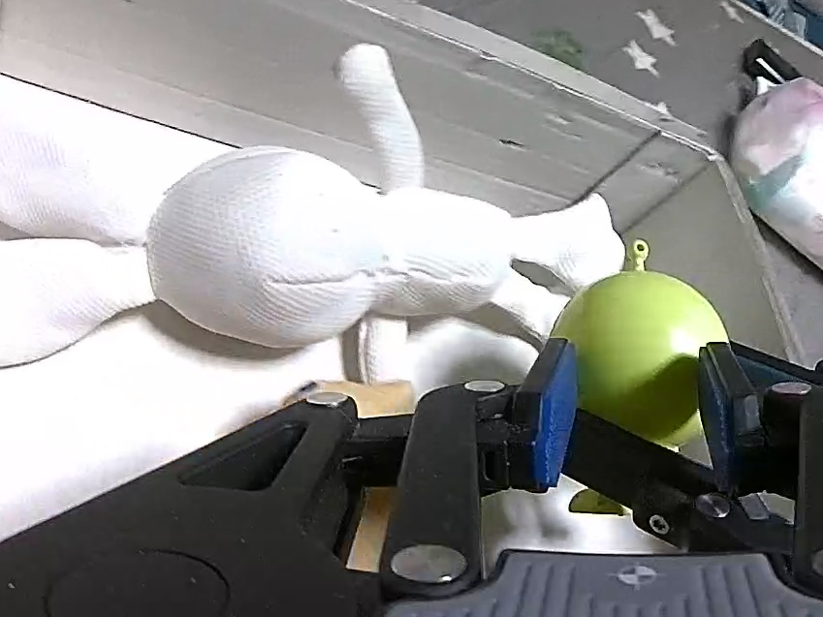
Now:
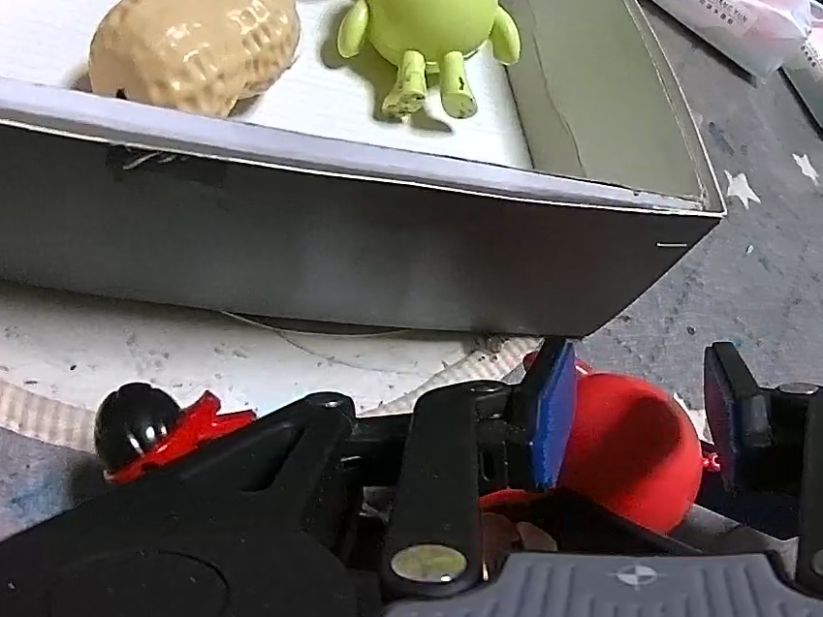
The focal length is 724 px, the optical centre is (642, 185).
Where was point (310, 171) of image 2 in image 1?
out of view
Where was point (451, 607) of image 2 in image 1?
on the gripper
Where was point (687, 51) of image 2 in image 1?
[798, 281]
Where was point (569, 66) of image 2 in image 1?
hidden
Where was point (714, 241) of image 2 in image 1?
out of view
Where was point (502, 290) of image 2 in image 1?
out of view
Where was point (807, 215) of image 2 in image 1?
out of view
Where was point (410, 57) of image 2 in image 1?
hidden
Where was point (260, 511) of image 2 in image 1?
on the gripper
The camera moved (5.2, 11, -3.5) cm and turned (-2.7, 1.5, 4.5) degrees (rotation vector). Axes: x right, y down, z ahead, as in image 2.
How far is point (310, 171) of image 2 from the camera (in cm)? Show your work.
Match in image 1: out of view, so can't triangulate
Estimated depth ≈ 12.5 cm
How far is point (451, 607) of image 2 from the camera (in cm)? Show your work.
Match in image 1: it moves with the camera, so can't triangulate
Estimated depth ≈ 5.4 cm
